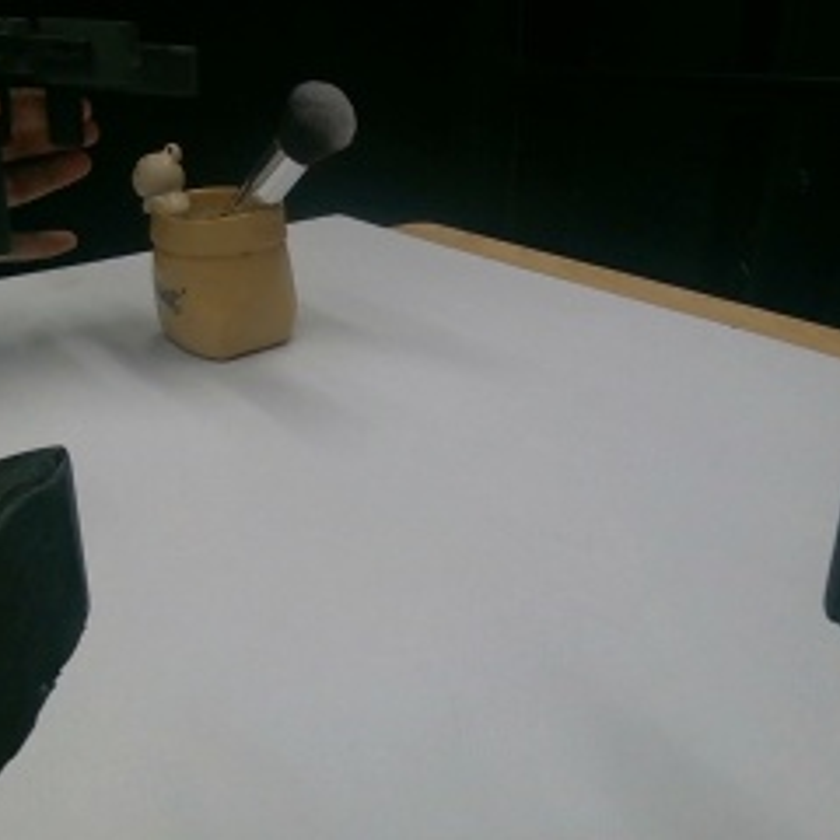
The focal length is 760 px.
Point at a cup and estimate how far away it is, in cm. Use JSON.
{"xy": [222, 264], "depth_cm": 38.9}
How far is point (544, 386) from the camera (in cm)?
37.6
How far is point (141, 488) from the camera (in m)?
0.301
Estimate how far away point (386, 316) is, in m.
0.468
